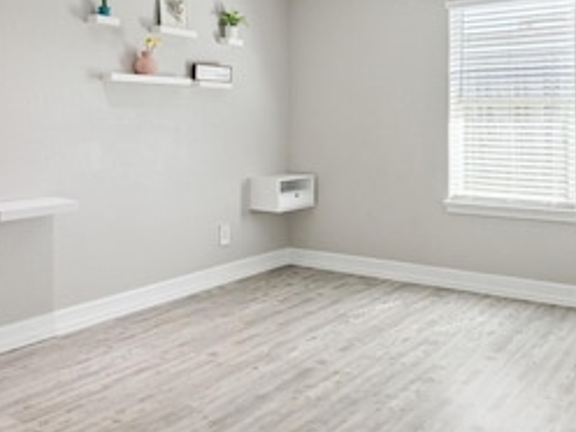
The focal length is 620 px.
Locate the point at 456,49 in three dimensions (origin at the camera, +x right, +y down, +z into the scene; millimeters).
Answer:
(1251, -1230, 4358)

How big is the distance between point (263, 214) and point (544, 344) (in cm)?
251

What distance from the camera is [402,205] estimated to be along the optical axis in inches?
189

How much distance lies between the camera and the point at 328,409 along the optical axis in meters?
2.81

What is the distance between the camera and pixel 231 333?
3812 millimetres

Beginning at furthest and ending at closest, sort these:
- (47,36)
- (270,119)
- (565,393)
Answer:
(270,119), (47,36), (565,393)

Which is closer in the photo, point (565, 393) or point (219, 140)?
point (565, 393)

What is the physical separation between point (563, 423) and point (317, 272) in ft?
9.18

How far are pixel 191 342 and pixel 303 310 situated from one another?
2.70 ft

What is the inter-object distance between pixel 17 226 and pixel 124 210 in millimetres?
686

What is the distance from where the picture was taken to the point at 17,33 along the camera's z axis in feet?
11.5

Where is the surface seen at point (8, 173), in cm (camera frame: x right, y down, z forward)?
(-149, -26, 357)

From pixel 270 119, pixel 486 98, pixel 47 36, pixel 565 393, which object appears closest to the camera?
pixel 565 393

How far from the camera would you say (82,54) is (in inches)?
150

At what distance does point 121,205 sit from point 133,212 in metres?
0.11

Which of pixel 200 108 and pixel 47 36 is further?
pixel 200 108

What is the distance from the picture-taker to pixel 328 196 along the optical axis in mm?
5215

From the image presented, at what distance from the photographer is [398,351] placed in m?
3.43

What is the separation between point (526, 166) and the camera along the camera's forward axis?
4.17 meters

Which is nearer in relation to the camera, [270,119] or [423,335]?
[423,335]

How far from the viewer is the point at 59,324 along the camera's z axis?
3.92m

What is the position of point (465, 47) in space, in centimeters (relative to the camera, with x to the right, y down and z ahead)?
(131, -124, 431)

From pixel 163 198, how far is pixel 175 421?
76.5 inches
